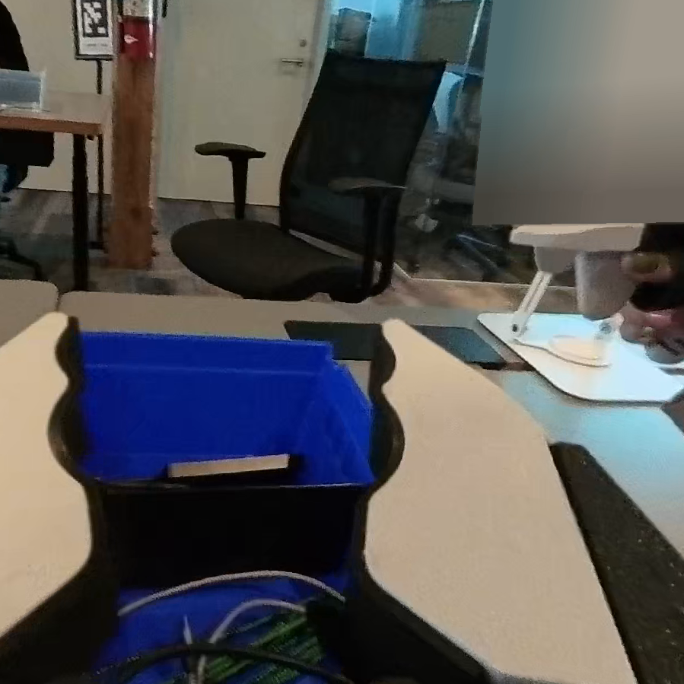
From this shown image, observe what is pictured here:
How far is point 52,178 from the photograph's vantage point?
369.6cm

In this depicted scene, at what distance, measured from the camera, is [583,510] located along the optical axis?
0.085 metres

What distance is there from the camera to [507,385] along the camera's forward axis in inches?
28.17

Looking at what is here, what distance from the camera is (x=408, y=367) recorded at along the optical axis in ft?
0.360

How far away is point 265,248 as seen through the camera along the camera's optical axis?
178.7 cm

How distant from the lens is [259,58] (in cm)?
378.1

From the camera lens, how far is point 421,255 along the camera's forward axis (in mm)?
3614

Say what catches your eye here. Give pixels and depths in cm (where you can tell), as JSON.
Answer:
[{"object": "usb cables", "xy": [230, 664]}, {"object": "blue bin", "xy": [214, 395], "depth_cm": 46.7}]

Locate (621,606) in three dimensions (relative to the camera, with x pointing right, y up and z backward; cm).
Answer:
(2.9, -2.9, -7.3)

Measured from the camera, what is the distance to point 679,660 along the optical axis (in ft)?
0.222
